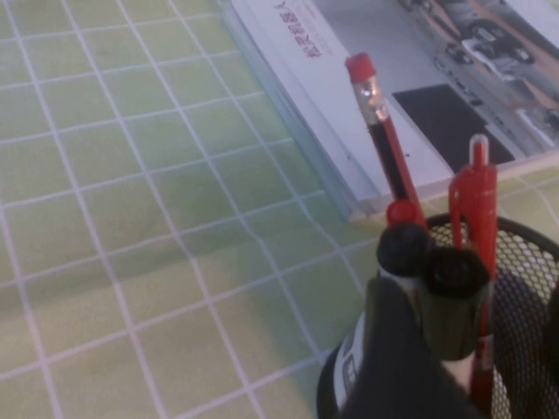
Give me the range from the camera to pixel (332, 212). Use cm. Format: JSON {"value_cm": 32.0}
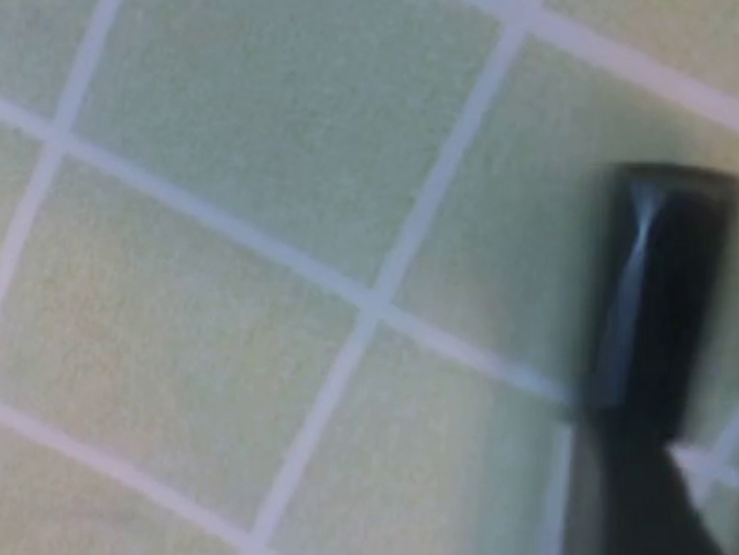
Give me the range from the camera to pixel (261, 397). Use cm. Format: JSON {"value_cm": 15.4}
